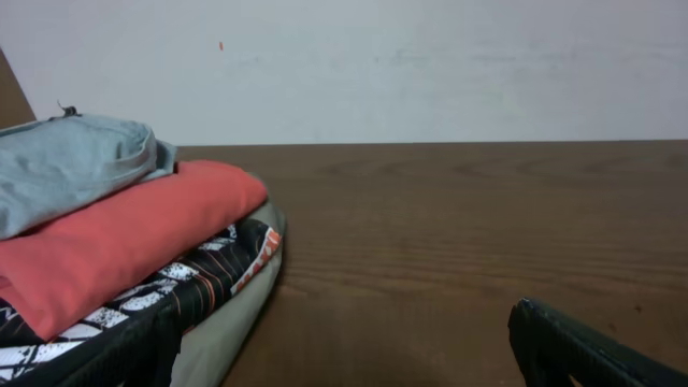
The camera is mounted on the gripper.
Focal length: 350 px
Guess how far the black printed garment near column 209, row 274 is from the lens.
26.6cm.
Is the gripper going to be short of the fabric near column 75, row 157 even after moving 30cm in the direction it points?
No.
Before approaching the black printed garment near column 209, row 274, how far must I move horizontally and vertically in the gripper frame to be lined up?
10.5cm to the left; 10.0cm down.
